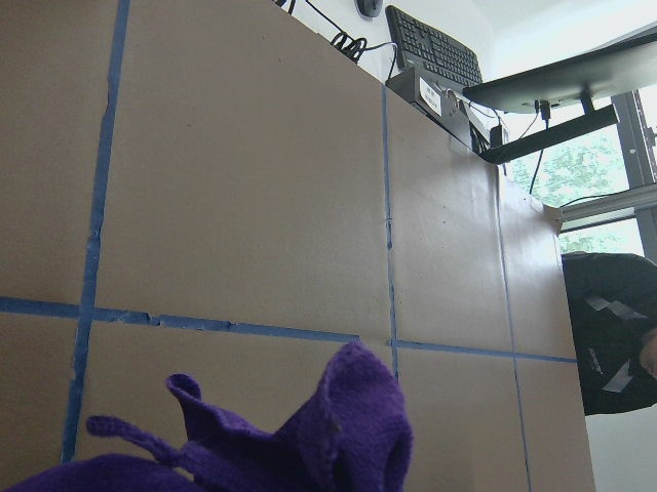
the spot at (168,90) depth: 0.443 meters
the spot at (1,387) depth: 0.302 meters
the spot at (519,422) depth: 0.878 meters
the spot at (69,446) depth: 0.323 meters
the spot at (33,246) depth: 0.332 meters
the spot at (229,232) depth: 0.464 meters
